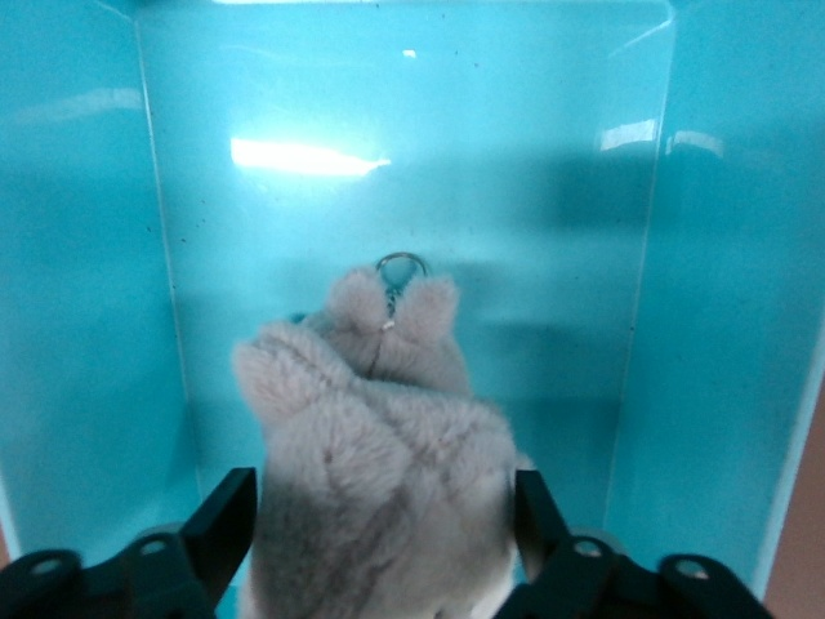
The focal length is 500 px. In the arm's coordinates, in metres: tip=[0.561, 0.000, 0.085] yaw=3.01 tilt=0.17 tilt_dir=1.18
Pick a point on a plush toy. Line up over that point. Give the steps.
Plush toy: at (384, 519)
Where the gripper would land: (385, 503)
Gap right in the image ~ 0.003 m
Gap up in the image ~ 0.016 m, ignoring height (the point only appears below the landing spot because of the viewpoint)
Image right, in the arm's axes = (cos(yaw), sin(yaw)) = (cos(3.01), sin(3.01)) = (-0.991, 0.131)
Image up, in the arm's axes = (-sin(yaw), cos(yaw)) = (-0.131, -0.991)
Move = gap right * image right + gap up * image up = 0.003 * (-0.991, 0.131) + 0.016 * (-0.131, -0.991) = (-0.005, -0.015) m
New position = tip + move = (0.561, 0.000) + (-0.005, -0.015) = (0.556, -0.015) m
Length of the move = sqrt((-0.005)**2 + (-0.015)**2) = 0.016 m
Lined up before moving (within 0.02 m)? 0.016 < 0.02, so yes
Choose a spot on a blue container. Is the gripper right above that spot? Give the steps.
Blue container: at (606, 161)
Where the gripper would land: (385, 503)
Gap right in the image ~ 0.090 m
Gap up in the image ~ 0.110 m
Image right, in the arm's axes = (cos(yaw), sin(yaw)) = (cos(3.01), sin(3.01)) = (-0.991, 0.131)
Image up, in the arm's axes = (-sin(yaw), cos(yaw)) = (-0.131, -0.991)
Move = gap right * image right + gap up * image up = 0.090 * (-0.991, 0.131) + 0.110 * (-0.131, -0.991) = (-0.104, -0.097) m
New position = tip + move = (0.561, 0.000) + (-0.104, -0.097) = (0.457, -0.097) m
Length of the move = sqrt((-0.104)**2 + (-0.097)**2) = 0.142 m
Lined up (within 0.02 m)? 0.142 >= 0.02, so no
